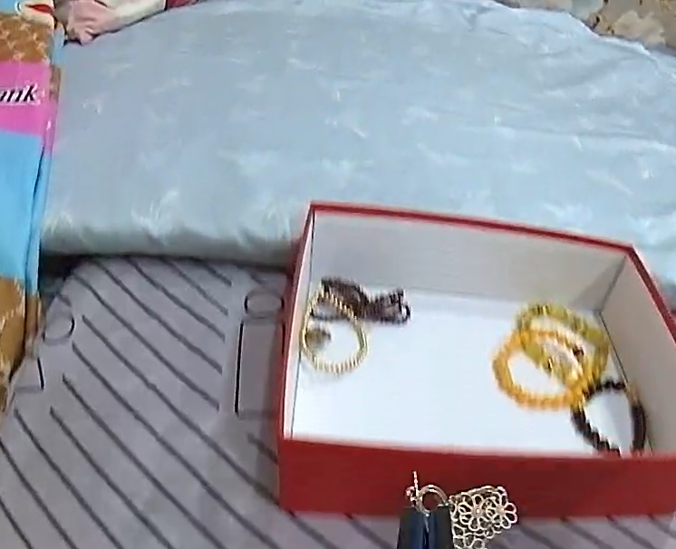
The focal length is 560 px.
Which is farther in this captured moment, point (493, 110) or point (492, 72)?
point (492, 72)

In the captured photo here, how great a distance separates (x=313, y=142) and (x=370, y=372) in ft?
0.767

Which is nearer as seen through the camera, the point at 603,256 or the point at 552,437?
the point at 552,437

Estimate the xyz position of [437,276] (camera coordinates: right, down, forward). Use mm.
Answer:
(69, 1, 388)

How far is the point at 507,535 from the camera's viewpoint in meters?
0.251

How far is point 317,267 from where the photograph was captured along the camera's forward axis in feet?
1.267

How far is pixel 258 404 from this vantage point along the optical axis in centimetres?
30.9

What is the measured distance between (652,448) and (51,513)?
1.161 ft

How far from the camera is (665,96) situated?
2.781 feet

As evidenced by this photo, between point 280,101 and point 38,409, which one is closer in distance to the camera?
point 38,409

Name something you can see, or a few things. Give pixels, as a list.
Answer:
- dark bead bracelet (611,413)
- small gold bracelet (333,341)
- silver flower earring (486,514)

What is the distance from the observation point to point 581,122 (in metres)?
0.637

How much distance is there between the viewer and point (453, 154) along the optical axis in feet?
1.640

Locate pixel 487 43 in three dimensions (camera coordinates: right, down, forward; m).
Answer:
(0.234, -0.399, 0.862)

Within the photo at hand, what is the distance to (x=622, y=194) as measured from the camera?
1.614 ft

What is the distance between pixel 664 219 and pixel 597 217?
0.286ft

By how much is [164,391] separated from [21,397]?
95 mm

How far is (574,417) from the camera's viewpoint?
0.314 metres
